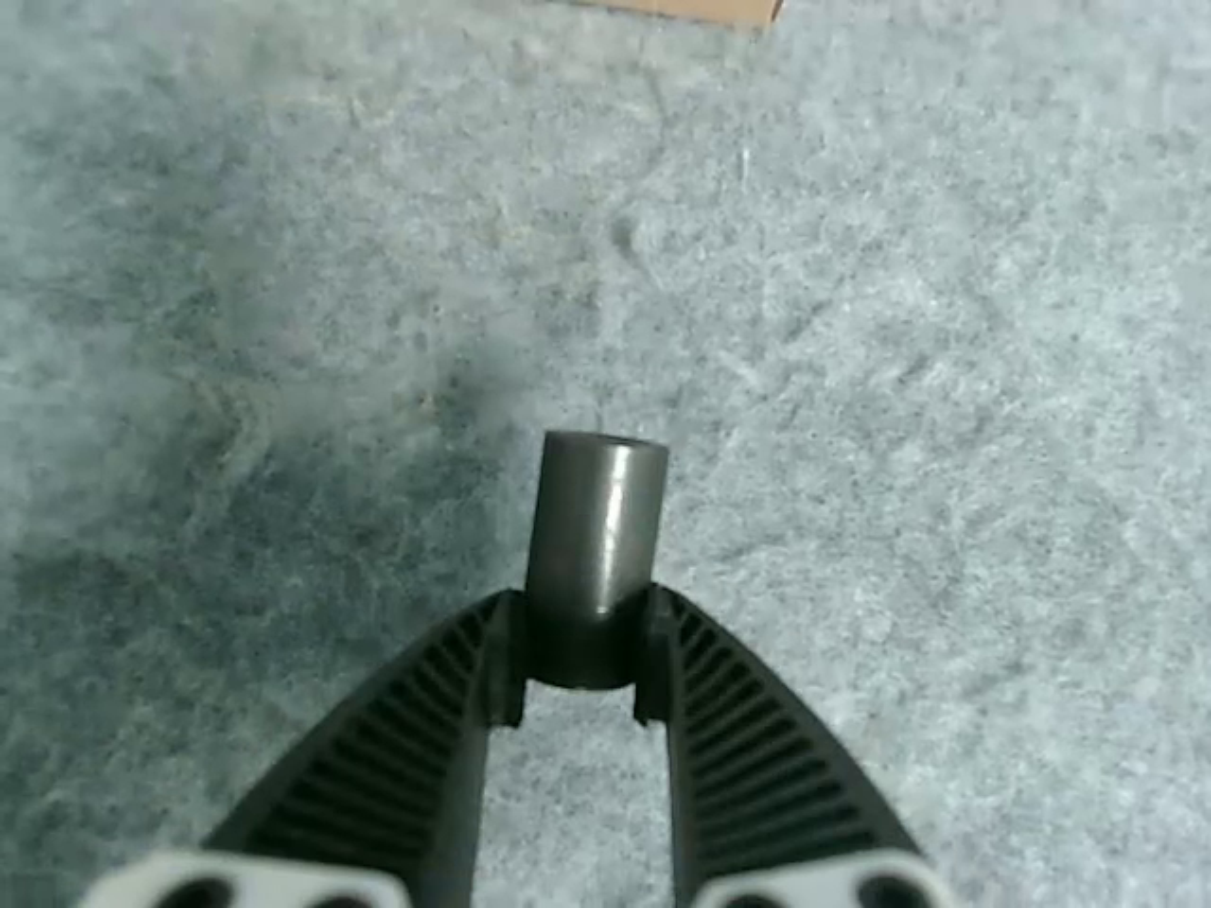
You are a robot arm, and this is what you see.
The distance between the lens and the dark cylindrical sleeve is 0.12m.
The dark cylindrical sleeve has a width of 0.02m.
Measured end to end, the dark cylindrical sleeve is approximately 0.04m.
